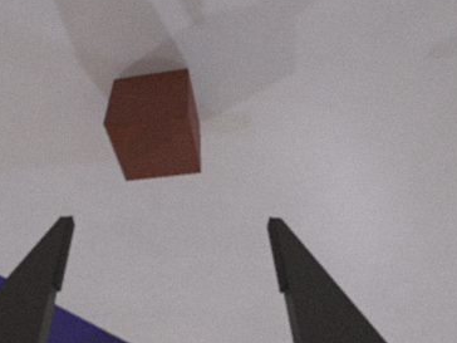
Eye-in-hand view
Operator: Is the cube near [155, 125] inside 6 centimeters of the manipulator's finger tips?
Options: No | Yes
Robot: Yes
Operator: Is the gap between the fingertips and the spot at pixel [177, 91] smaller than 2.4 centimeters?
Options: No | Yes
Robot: No
